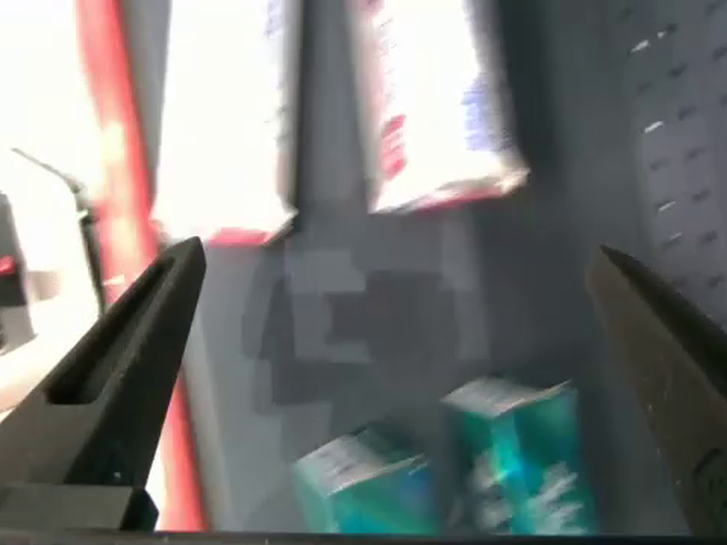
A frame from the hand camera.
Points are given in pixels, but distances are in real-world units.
straight-line distance the spot at pixel 715,209 to the spot at pixel 338,246: 22 centimetres
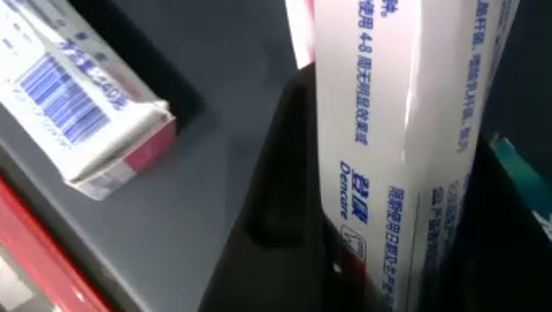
straight-line distance the spot at pixel 167,15 to the spot at pixel 96,57: 8 centimetres
